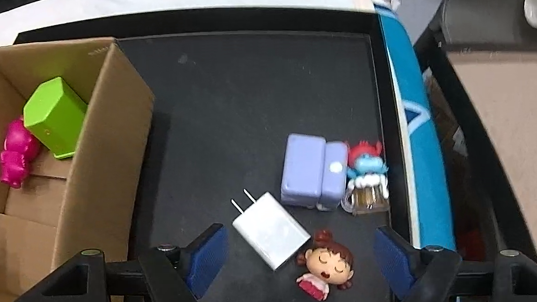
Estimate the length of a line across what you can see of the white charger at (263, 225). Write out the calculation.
Real span ~ 3.6 cm
Edges: (246, 241), (283, 207)
Span in the image = sqrt((283 - 246)**2 + (241 - 207)**2) = 50 px
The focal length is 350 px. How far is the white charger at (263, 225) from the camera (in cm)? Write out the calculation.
Depth = focal length * real span / span in the image = 350 * 3.6 / 50 = 25.2 cm
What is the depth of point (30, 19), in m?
0.341
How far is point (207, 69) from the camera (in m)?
0.321
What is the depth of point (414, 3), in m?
1.106
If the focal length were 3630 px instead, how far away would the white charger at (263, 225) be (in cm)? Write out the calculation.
Depth = focal length * real span / span in the image = 3630 * 3.6 / 50 = 261.4 cm
